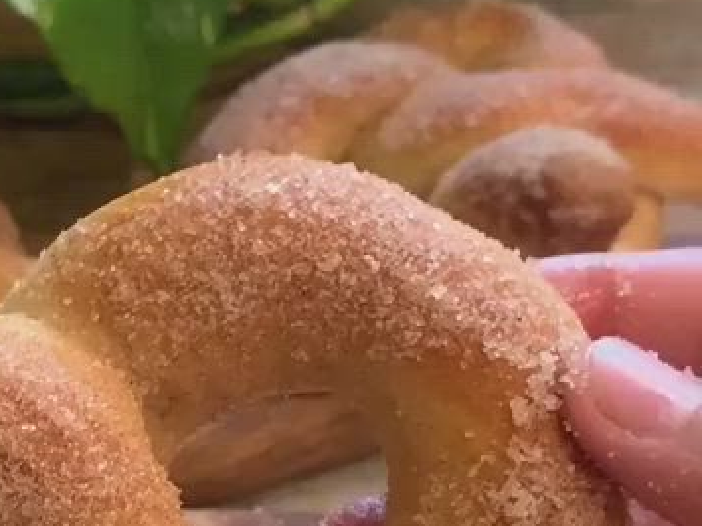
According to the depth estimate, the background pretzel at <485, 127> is 0.671 m from the camera.
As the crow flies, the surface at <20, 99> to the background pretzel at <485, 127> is 0.134 m.
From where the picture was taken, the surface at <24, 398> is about 0.424 m away.
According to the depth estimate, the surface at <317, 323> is 0.431 m from the camera.
